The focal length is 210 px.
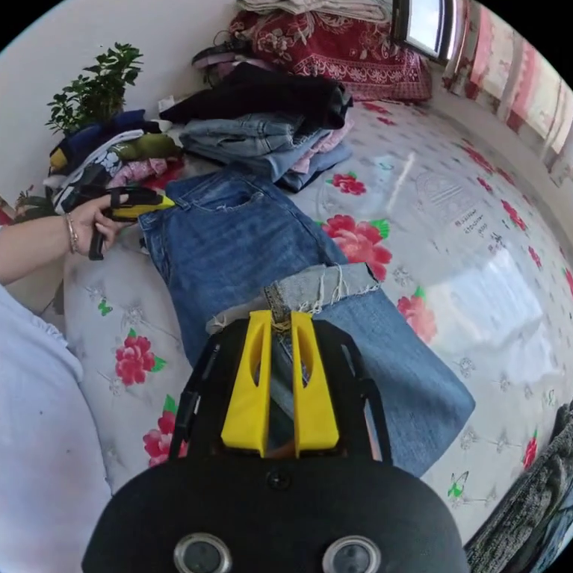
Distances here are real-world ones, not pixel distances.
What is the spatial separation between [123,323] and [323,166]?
57.1 cm

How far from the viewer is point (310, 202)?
1.524ft

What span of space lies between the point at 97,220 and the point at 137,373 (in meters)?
0.295

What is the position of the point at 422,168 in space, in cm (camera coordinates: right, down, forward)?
(46.3, -41.7, 58.5)

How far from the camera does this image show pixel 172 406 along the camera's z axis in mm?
269

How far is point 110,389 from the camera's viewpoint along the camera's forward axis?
26.8cm

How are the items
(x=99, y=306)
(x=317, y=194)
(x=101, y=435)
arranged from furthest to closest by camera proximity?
(x=317, y=194) > (x=99, y=306) > (x=101, y=435)

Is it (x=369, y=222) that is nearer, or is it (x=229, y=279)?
(x=229, y=279)

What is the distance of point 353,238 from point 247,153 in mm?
290

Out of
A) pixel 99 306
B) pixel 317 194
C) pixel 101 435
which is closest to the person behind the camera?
pixel 101 435

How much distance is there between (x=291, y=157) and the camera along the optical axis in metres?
0.409

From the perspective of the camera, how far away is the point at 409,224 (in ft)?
1.466

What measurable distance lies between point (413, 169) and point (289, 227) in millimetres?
533

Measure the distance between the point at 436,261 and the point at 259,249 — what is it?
0.379 meters

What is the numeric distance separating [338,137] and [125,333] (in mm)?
668

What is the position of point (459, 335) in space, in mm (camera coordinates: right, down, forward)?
(338, 80, 325)

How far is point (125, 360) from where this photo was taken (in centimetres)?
29.7

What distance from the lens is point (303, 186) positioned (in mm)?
492

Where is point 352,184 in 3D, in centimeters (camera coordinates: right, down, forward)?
(17.2, -26.7, 50.5)

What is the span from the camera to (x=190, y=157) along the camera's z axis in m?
0.560

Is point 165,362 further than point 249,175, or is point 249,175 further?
point 249,175

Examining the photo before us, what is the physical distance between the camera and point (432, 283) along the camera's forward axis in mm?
375
